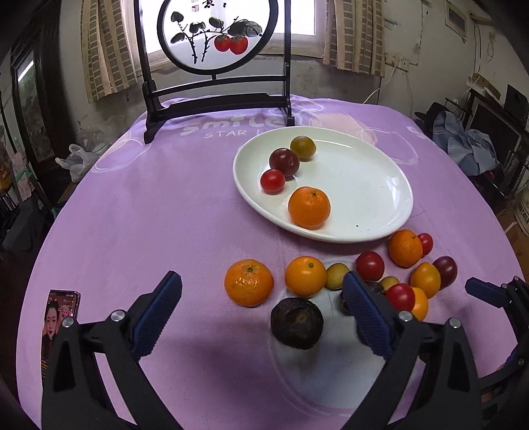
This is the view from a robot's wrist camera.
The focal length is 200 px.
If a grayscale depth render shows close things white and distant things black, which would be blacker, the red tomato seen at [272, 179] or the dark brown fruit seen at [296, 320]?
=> the red tomato
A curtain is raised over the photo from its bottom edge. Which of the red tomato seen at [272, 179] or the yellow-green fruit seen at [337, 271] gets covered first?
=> the yellow-green fruit
